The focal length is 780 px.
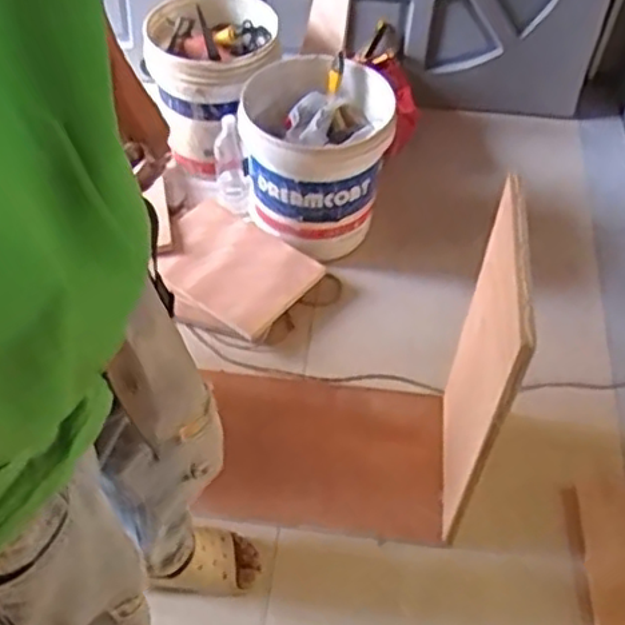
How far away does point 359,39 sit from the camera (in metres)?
2.001

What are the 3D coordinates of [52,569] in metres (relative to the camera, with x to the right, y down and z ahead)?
(-0.185, 0.183, 0.533)

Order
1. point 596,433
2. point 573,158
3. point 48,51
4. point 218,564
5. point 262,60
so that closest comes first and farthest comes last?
point 48,51, point 218,564, point 596,433, point 262,60, point 573,158

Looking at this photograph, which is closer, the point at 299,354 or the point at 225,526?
the point at 225,526

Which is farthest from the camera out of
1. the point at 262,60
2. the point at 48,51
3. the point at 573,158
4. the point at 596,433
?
the point at 573,158

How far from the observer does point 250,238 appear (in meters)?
1.669

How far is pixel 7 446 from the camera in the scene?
394 mm

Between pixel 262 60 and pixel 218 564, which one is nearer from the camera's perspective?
pixel 218 564

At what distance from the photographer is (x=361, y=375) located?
4.979 ft

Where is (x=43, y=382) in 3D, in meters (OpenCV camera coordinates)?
(-0.142, 0.037, 0.400)

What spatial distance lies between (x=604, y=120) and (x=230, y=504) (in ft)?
4.884

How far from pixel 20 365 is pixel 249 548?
3.067 feet

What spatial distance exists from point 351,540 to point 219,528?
0.234m

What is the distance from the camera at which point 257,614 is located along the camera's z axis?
1211 millimetres

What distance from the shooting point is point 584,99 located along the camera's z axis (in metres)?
2.095

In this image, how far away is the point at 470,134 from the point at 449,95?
0.121m

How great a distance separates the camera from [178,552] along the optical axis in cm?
112.5

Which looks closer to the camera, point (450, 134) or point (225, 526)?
point (225, 526)

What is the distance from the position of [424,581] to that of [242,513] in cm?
33.0

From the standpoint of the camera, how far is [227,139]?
1689 mm

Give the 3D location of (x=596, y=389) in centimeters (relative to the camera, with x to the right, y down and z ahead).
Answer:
(53.1, 14.5, 147.7)

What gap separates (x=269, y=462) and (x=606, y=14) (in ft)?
4.622

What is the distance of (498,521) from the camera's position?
1348 mm
